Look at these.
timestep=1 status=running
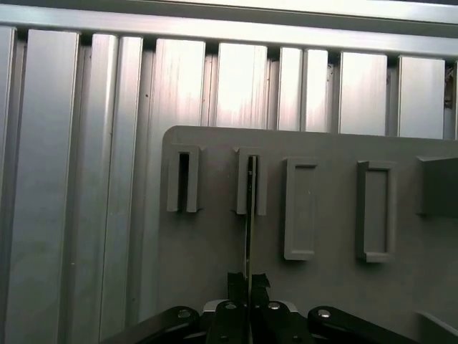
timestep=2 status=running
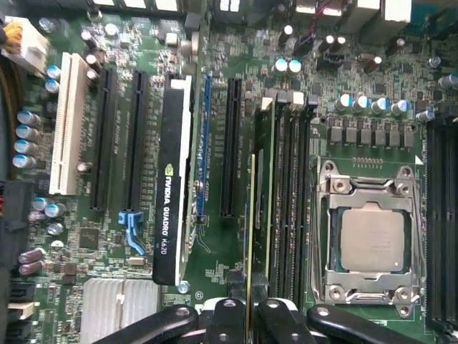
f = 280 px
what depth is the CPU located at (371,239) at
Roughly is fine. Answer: Looks like 18 centimetres.
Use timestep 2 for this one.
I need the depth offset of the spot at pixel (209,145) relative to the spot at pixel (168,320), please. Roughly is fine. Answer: 9 centimetres.
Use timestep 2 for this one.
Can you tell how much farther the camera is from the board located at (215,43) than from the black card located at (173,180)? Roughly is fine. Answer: Estimated 8 centimetres.
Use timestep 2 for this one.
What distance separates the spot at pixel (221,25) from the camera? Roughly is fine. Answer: Somewhere near 19 centimetres.
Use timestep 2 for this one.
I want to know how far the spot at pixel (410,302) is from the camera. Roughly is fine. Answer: About 19 centimetres from the camera.
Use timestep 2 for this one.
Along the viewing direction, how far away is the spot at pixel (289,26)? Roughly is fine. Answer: Around 19 centimetres.
